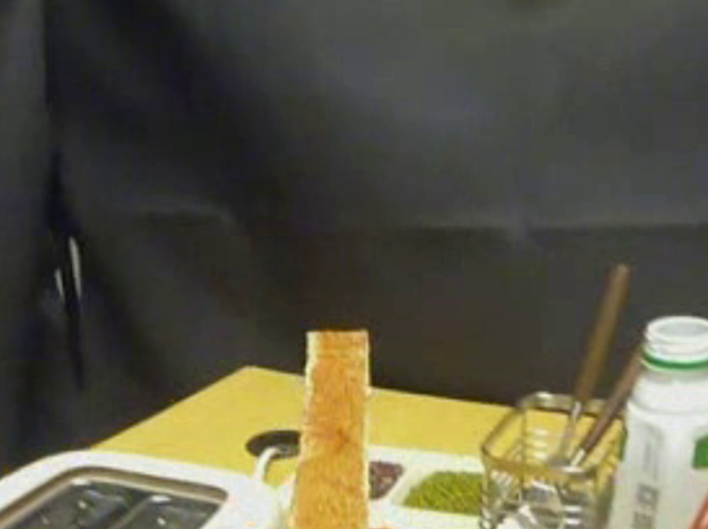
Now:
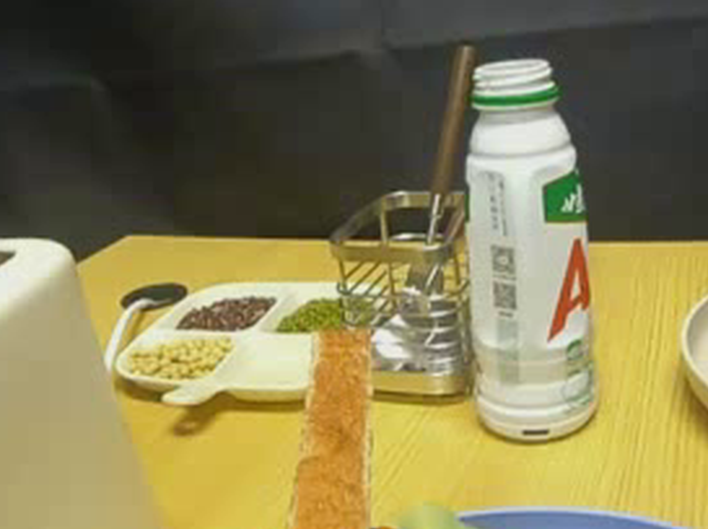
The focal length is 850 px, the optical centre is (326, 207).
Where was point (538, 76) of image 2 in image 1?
[705, 343]
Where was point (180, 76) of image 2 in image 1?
[317, 218]
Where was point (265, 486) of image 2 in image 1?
out of view
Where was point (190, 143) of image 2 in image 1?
[320, 283]
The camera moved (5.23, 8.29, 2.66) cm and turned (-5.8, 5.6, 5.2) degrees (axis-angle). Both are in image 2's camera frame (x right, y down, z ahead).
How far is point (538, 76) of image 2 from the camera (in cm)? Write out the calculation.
Match in image 1: (705, 343)
Lens distortion: too large to triangulate
Estimated depth ≈ 36.8 cm
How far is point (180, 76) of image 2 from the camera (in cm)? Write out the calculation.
Match in image 1: (317, 218)
Lens distortion: too large to triangulate
Estimated depth ≈ 86.8 cm
